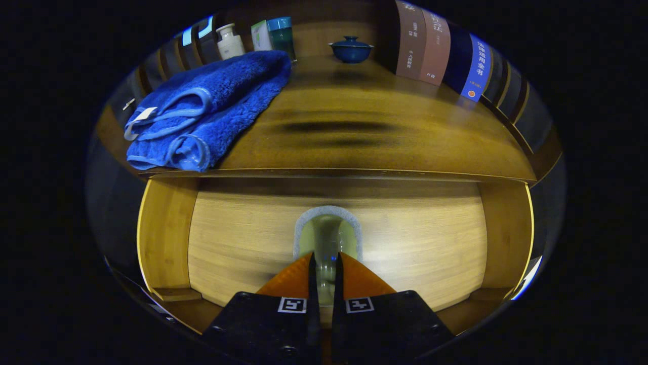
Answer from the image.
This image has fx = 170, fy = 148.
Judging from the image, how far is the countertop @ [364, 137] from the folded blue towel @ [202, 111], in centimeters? 11.2 cm
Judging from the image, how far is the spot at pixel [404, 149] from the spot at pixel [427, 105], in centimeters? 8.7 cm
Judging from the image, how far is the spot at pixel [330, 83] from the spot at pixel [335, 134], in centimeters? 9.6 cm
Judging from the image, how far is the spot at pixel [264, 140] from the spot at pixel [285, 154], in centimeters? 2.5 cm
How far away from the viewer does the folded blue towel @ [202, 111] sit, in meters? 0.073 m
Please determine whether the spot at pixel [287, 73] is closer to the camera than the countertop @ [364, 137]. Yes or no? no
